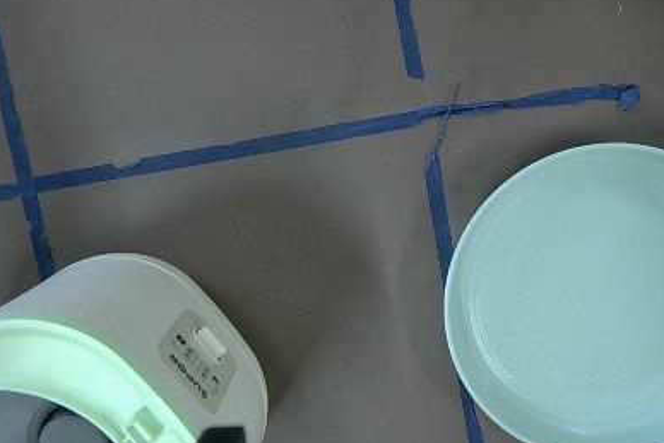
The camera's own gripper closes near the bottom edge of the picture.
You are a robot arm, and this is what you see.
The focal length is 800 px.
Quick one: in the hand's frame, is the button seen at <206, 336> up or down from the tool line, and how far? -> 67 mm down.
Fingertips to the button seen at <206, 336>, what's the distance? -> 288 mm.
